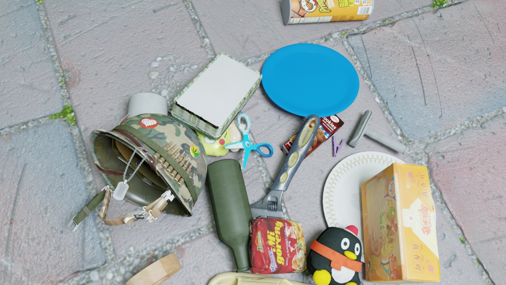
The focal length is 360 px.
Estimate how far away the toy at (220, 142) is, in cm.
76.2
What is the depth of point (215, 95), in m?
0.74
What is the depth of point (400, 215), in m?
0.62
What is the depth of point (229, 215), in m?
0.65
